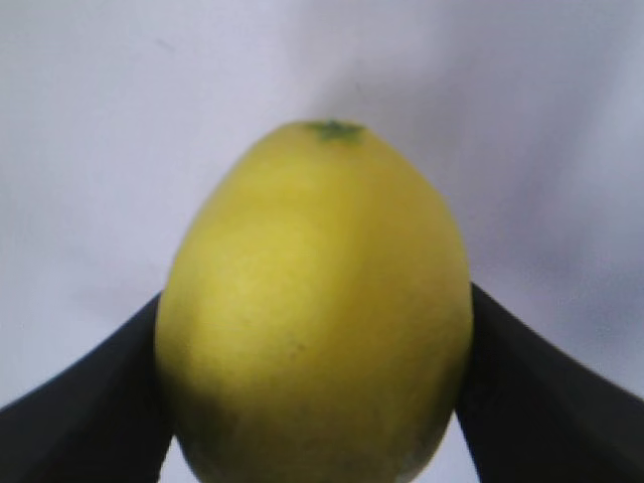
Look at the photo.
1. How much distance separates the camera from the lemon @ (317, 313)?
Approx. 7.5 centimetres.
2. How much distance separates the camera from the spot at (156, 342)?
Approx. 9.2 centimetres.
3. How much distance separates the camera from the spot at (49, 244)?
Approx. 17.2 centimetres.
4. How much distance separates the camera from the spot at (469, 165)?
Approx. 14.7 centimetres.
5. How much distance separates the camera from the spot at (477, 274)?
Approx. 16.9 centimetres.
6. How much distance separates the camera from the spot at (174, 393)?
Approx. 8.6 centimetres.
